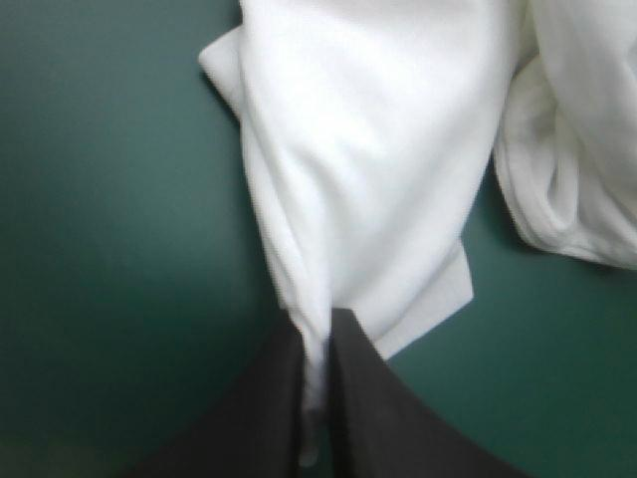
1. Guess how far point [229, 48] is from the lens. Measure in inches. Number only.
5.2
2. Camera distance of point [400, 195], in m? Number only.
0.126
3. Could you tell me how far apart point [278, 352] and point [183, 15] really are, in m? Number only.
0.102
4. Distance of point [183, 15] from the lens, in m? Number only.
0.143
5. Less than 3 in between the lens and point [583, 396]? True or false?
false
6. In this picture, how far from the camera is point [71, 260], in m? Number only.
0.127
